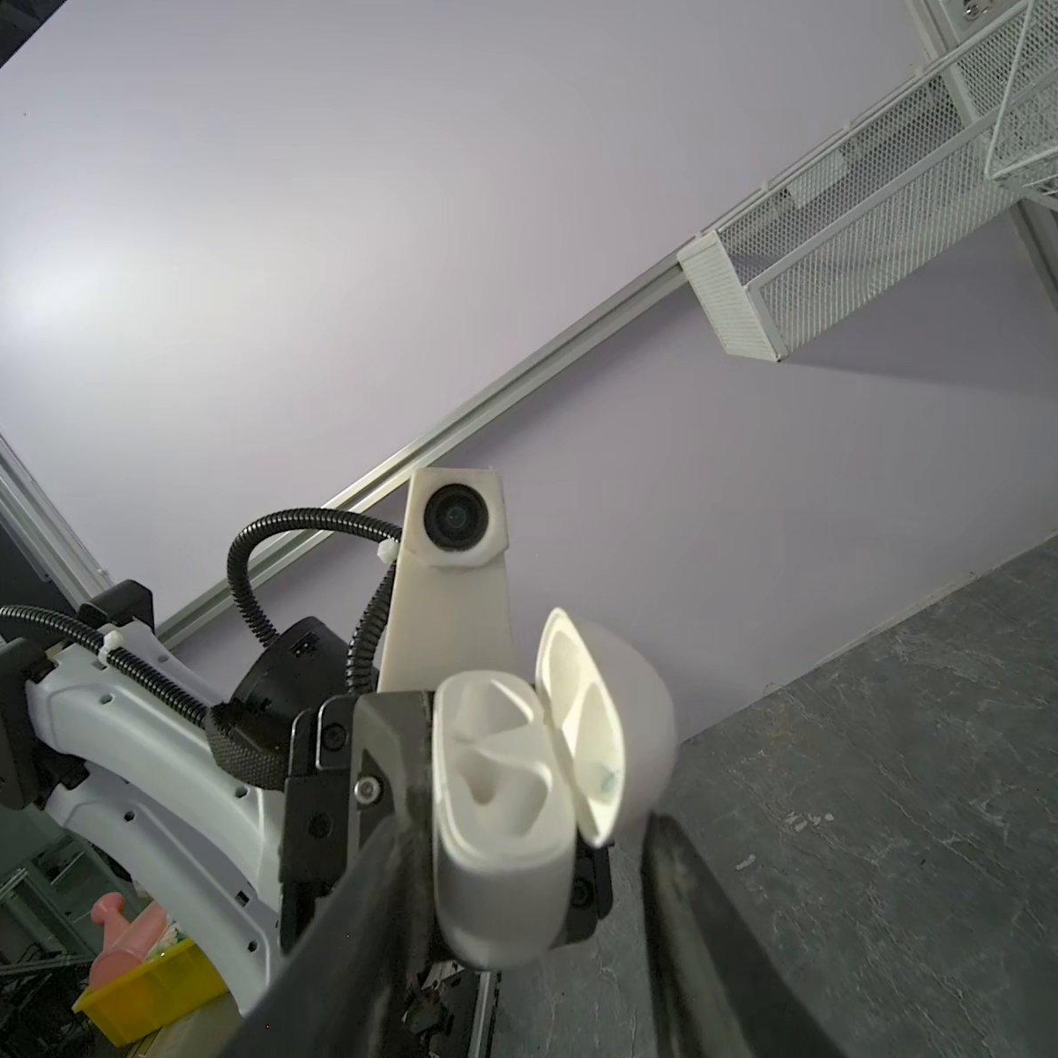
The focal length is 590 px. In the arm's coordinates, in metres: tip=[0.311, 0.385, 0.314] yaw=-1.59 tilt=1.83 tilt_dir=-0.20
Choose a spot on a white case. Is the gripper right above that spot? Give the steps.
White case: at (495, 853)
Where the gripper would land: (526, 852)
Gap right in the picture ≈ -0.001 m
Gap up in the picture ≈ -0.009 m
Picture right, in the arm's axes = (cos(yaw), sin(yaw)) = (cos(-1.59), sin(-1.59)) = (-0.019, -1.000)
Picture up, in the arm's axes = (-sin(yaw), cos(yaw)) = (1.000, -0.019)
Move = gap right × picture right + gap up × picture up = -0.001 × (-0.019, -1.000) + (-0.009) × (1.000, -0.019) = (-0.009, 0.001) m
Goal = tip + move = (0.311, 0.385) + (-0.009, 0.001) = (0.302, 0.386) m
Distance to move = √((-0.009)² + 0.001²) = 0.009 m
Lined up (within 0.02 m)? 0.009 < 0.02, so yes
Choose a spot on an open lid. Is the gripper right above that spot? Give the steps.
Open lid: at (596, 723)
Where the gripper would land: (526, 852)
Gap right in the picture ≈ 0.020 m
Gap up in the picture ≈ 0.002 m
Picture right, in the arm's axes = (cos(yaw), sin(yaw)) = (cos(-1.59), sin(-1.59)) = (-0.019, -1.000)
Picture up, in the arm's axes = (-sin(yaw), cos(yaw)) = (1.000, -0.019)
Move = gap right × picture right + gap up × picture up = 0.020 × (-0.019, -1.000) + 0.002 × (1.000, -0.019) = (0.002, -0.020) m
Goal = tip + move = (0.311, 0.385) + (0.002, -0.020) = (0.313, 0.365) m
Distance to move = √(0.002² + (-0.020)²) = 0.02010 m
Lined up (within 0.02 m)? 0.02010 ≥ 0.02, so no
